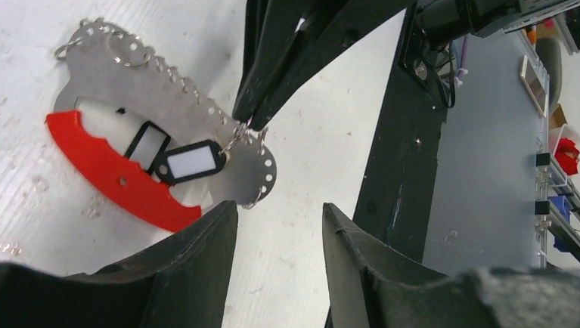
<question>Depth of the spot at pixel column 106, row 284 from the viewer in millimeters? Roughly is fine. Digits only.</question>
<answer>45</answer>
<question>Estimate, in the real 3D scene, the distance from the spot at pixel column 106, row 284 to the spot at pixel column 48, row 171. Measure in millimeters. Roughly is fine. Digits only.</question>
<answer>195</answer>
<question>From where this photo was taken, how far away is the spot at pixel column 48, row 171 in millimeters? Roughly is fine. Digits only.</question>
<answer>197</answer>
